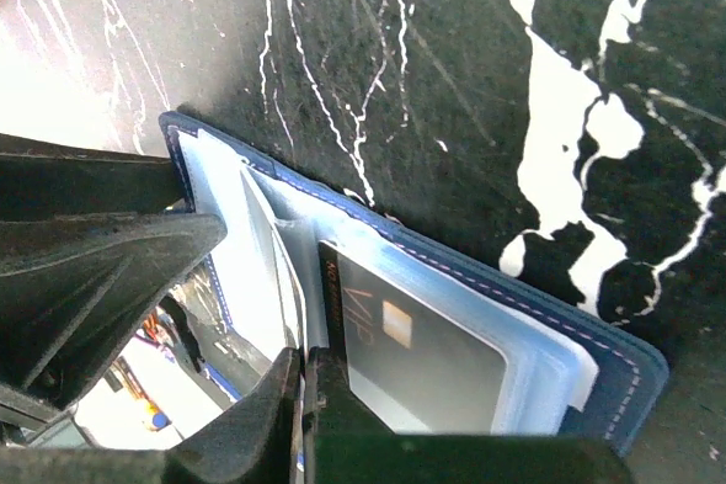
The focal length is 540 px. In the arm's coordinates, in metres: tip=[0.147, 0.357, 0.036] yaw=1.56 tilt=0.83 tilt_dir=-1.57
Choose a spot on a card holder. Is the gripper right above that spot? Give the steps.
Card holder: at (615, 363)
Going straight down, the gripper lands at: (330, 337)
Offset right in the image ≈ 0.062 m
Offset up in the image ≈ 0.049 m (measured parallel to the ground, though from here the point appears below the landing spot)
Image right, in the arm's axes = (cos(yaw), sin(yaw)) = (cos(1.56), sin(1.56)) = (0.011, 1.000)
Image up, in the arm's axes = (-sin(yaw), cos(yaw)) = (-1.000, 0.011)
Move = offset right × image right + offset up × image up = 0.062 × (0.011, 1.000) + 0.049 × (-1.000, 0.011) = (-0.048, 0.063) m
New position = tip + move = (0.147, 0.357) + (-0.048, 0.063) = (0.099, 0.420) m
Distance to move = √((-0.048)² + 0.063²) = 0.079 m
Lined up (within 0.02 m)? 0.079 ≥ 0.02, so no
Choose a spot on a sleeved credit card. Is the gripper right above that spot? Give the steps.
Sleeved credit card: at (418, 363)
Going straight down, the gripper lands at: (330, 337)
Offset right in the image ≈ 0.029 m
Offset up in the image ≈ 0.019 m (measured parallel to the ground, though from here the point appears below the landing spot)
Image right, in the arm's axes = (cos(yaw), sin(yaw)) = (cos(1.56), sin(1.56)) = (0.011, 1.000)
Image up, in the arm's axes = (-sin(yaw), cos(yaw)) = (-1.000, 0.011)
Move = offset right × image right + offset up × image up = 0.029 × (0.011, 1.000) + 0.019 × (-1.000, 0.011) = (-0.019, 0.029) m
New position = tip + move = (0.147, 0.357) + (-0.019, 0.029) = (0.128, 0.386) m
Distance to move = √((-0.019)² + 0.029²) = 0.035 m
Lined up (within 0.02 m)? 0.035 ≥ 0.02, so no
